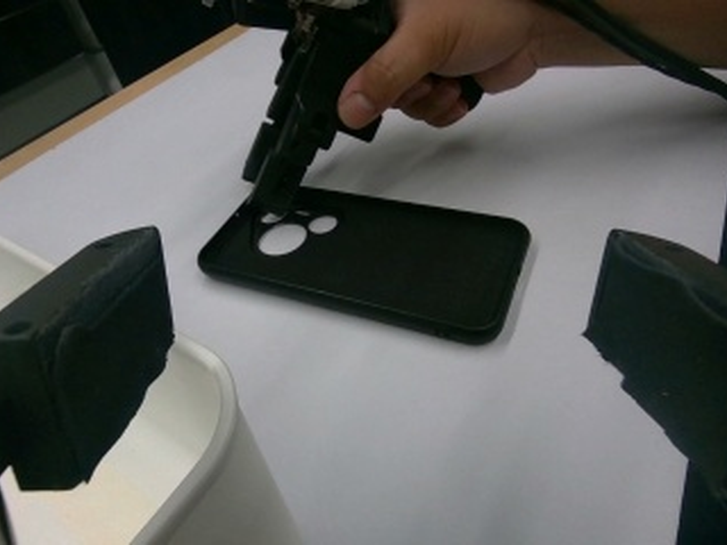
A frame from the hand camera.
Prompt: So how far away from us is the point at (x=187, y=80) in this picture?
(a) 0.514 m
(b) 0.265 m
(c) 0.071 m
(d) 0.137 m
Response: a

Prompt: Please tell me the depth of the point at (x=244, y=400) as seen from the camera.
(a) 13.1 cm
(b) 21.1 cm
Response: b

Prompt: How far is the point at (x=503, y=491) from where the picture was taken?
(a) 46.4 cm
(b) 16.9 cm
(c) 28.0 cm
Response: b

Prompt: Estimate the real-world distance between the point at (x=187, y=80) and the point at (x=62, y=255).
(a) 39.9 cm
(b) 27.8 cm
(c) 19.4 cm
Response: b

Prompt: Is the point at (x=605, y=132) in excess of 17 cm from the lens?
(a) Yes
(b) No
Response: a

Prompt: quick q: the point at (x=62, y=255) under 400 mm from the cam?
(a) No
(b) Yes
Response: b

